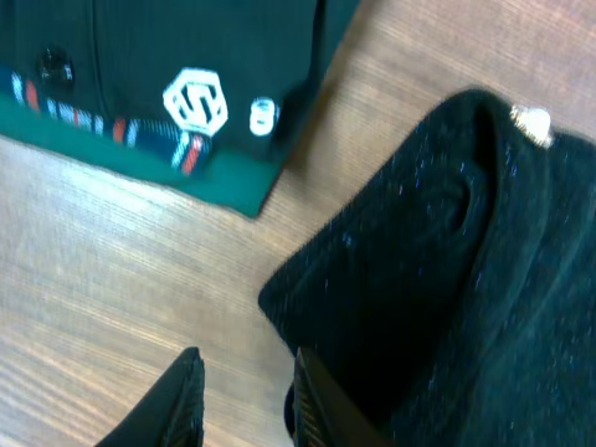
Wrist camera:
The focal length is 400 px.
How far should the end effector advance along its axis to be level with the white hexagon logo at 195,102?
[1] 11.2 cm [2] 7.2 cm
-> 2
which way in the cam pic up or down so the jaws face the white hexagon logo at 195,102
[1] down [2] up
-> 2
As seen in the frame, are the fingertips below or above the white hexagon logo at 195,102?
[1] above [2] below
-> 2
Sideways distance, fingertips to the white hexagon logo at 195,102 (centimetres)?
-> 1.9 cm to the left
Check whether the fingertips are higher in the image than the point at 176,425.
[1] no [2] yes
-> 2
